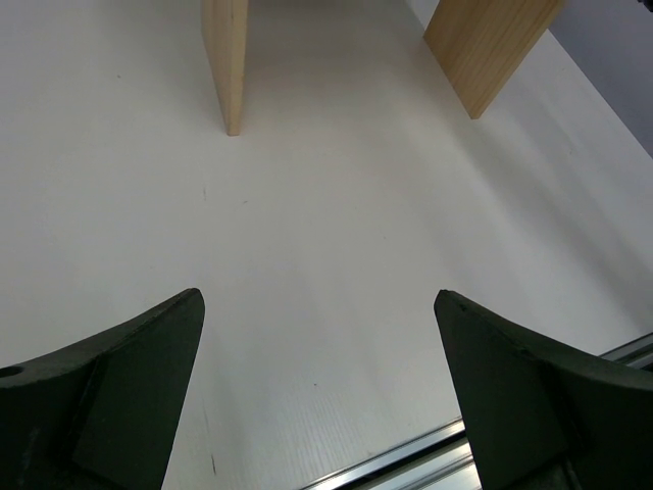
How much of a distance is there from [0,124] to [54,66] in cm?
10.5

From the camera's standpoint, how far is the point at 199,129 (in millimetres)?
497

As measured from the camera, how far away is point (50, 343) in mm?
351

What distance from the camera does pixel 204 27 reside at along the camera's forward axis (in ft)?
1.775

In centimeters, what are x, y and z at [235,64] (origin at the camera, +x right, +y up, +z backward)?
(-9.7, 19.3, -41.5)

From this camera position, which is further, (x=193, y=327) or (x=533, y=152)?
(x=533, y=152)

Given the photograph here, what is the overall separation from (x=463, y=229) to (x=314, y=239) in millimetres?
203

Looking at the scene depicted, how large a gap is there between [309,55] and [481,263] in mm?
402

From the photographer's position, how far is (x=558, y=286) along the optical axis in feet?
1.692

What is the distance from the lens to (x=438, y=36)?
66.7 centimetres

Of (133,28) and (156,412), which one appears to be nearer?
(156,412)

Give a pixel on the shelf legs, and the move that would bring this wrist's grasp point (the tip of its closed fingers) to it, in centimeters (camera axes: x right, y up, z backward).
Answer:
(225, 61), offset (-11.0, 22.5, -28.5)

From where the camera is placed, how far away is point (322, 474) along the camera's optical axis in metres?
0.354

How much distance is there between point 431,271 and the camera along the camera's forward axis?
0.481 meters

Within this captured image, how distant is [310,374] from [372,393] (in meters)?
0.066

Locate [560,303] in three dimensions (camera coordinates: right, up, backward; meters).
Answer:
(0.297, -0.070, -0.504)

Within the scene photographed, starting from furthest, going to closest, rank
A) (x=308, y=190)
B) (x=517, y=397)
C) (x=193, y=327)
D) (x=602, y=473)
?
(x=308, y=190)
(x=193, y=327)
(x=517, y=397)
(x=602, y=473)

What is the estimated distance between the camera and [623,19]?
75.9 cm
